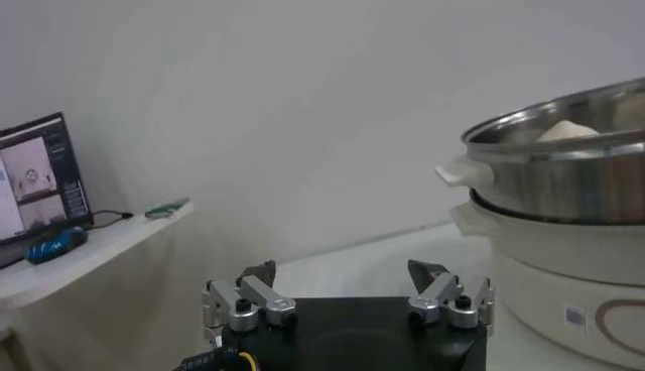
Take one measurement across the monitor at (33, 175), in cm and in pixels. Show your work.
Physical size ≈ 23.2 cm
Edge pixels: (22, 125), (46, 230)
Size in the image = √((46 - 22)² + (230 - 125)²) = 108 px
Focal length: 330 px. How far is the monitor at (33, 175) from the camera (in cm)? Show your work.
Depth = focal length × physical size / size in the image = 330 × 23.2 / 108 = 70.9 cm
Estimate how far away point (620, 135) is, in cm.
23.3
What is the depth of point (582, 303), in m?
0.29
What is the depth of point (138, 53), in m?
0.71
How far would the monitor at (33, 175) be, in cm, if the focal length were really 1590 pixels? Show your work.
Depth = focal length × physical size / size in the image = 1590 × 23.2 / 108 = 341.6 cm
